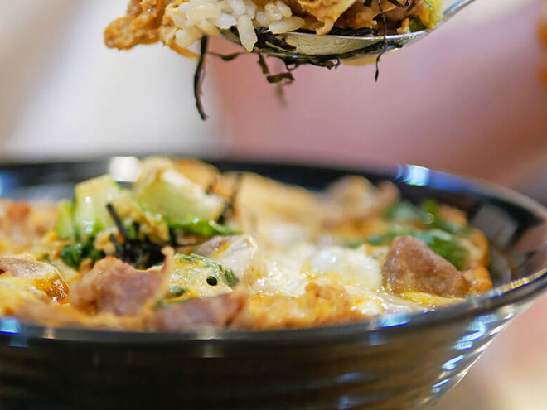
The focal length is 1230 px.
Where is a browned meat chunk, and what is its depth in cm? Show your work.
Position in the image: (117, 288)
Edge pixels: (70, 292), (167, 283)
Apparent size = √((167 - 70)² + (292 - 283)²) = 97 px
Actual size ≈ 2.0 cm
Distance = focal length × actual size / apparent size = 1230 × 2.0 / 97 = 25.4 cm
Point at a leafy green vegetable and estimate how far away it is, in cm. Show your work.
Position in the image: (178, 198)
Edge pixels: (137, 186), (222, 210)
Apparent size = √((222 - 137)² + (210 - 186)²) = 88 px
Actual size ≈ 2.4 cm
Distance = focal length × actual size / apparent size = 1230 × 2.4 / 88 = 33.5 cm
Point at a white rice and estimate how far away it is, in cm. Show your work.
Position in the image: (229, 15)
Edge pixels: (170, 13), (304, 21)
Apparent size = √((304 - 170)² + (21 - 13)²) = 134 px
Actual size ≈ 3.2 cm
Distance = focal length × actual size / apparent size = 1230 × 3.2 / 134 = 29.4 cm
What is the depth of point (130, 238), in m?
0.32
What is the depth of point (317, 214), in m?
0.39
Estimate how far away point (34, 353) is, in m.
0.23
